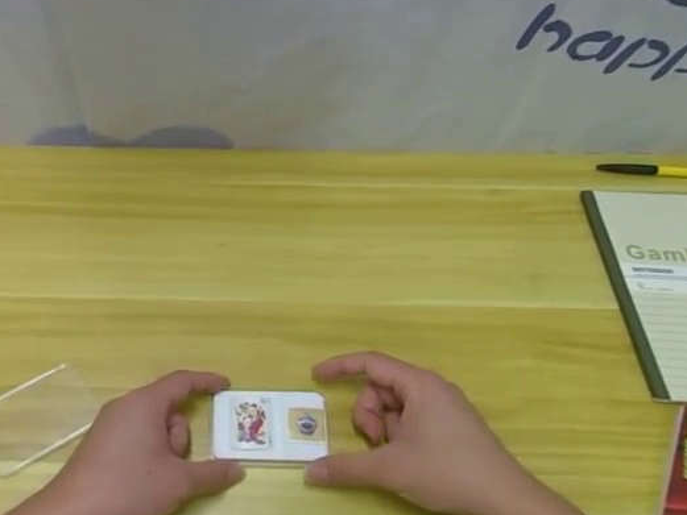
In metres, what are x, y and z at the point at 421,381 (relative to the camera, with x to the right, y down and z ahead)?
(0.046, 0.085, 0.438)

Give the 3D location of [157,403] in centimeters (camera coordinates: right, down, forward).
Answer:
(-11.5, 10.1, 40.3)

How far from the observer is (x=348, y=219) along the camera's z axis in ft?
1.956

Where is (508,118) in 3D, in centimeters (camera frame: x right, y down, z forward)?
(14.4, -13.8, 63.1)

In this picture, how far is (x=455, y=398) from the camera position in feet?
1.423

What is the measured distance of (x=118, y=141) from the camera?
0.589 meters

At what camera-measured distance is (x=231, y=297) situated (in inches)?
20.71

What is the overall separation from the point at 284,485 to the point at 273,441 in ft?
0.101

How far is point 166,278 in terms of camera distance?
52.3 cm

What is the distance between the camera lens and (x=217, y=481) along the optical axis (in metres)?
0.420

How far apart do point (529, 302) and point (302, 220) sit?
0.196 meters

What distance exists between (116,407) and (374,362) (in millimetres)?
172

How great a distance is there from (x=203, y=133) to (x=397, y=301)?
243mm

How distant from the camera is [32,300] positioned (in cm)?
48.6

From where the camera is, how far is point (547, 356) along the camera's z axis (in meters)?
0.543

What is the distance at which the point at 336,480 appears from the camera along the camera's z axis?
0.434m
